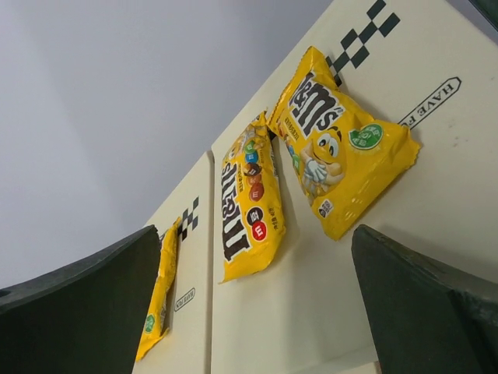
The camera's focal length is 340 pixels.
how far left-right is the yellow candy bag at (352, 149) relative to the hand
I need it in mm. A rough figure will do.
Approximately 46 mm right.
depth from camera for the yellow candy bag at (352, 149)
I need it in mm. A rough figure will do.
That's 162 mm.
